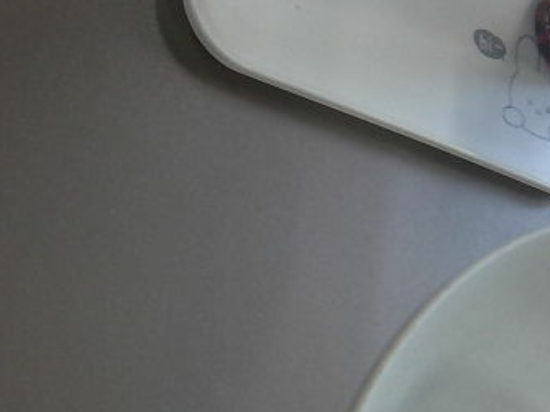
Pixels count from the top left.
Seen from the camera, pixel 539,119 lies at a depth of 0.479 m.
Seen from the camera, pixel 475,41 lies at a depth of 0.454 m.
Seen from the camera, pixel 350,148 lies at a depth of 0.390 m.
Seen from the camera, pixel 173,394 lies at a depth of 0.314 m.
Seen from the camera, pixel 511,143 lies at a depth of 0.459 m.
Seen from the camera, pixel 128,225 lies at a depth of 0.314 m.
